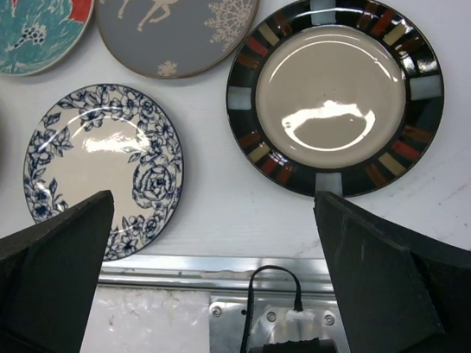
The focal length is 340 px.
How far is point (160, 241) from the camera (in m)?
0.41
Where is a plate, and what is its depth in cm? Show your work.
Location: (334, 94)
Edge pixels: (226, 95), (442, 95)
Span in the image = 442 - 226 = 216 px
Actual span ≈ 22.0 cm
Distance from the camera = focal length * actual span / span in the image = 340 * 22.0 / 216 = 34.6 cm
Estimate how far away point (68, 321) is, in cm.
10.5
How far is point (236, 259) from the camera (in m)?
0.38
